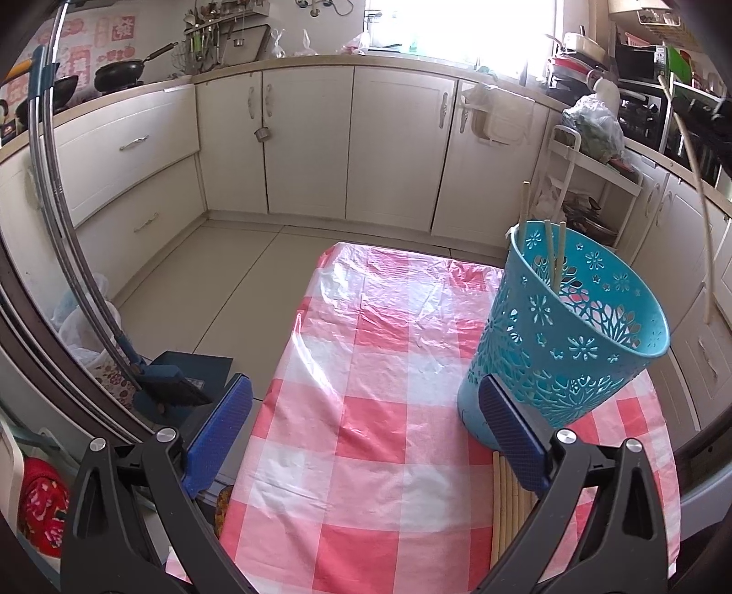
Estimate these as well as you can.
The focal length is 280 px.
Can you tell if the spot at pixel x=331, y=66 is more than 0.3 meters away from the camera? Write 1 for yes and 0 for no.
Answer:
1
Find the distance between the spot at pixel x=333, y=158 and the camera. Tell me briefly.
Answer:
Roughly 1.01 meters.
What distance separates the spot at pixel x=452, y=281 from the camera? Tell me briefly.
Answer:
0.36 meters, roughly.
